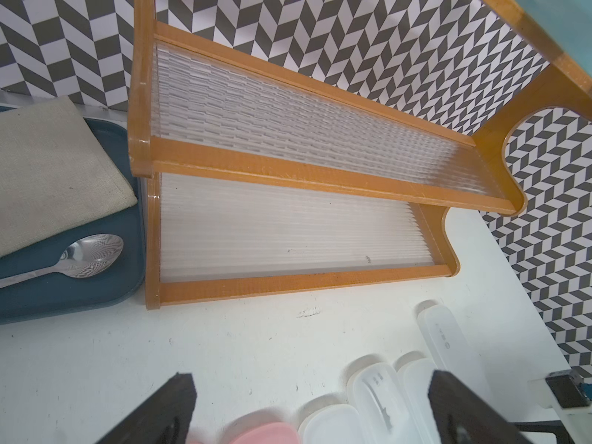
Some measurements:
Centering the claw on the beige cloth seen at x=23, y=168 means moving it 10.5 inches to the left and 1.3 inches up.
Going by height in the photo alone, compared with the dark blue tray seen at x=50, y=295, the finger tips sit lower.
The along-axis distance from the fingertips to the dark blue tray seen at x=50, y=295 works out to 4.4 inches.
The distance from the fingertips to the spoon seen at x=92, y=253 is 9.5 inches.
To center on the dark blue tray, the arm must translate left.
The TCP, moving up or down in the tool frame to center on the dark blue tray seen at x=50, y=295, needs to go 2.2 inches down.
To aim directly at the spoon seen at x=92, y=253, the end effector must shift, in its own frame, down.
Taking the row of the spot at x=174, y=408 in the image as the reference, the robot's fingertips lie above it.
